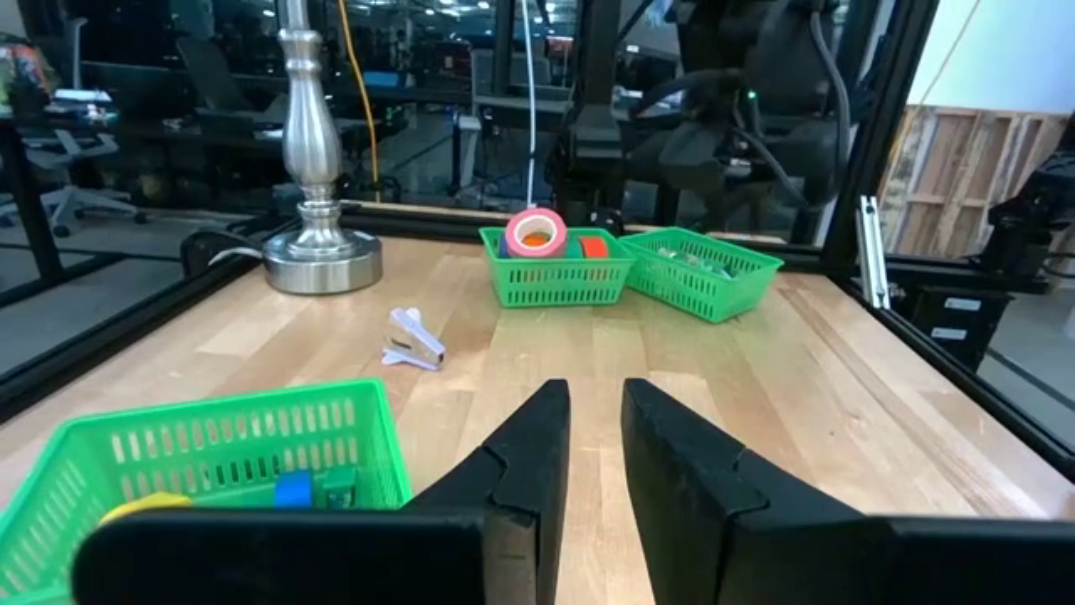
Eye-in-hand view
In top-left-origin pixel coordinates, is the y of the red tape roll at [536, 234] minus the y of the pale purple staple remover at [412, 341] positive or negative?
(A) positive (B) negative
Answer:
(B) negative
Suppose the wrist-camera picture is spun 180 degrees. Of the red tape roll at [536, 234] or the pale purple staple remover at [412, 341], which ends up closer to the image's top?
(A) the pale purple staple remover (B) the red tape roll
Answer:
(A) the pale purple staple remover
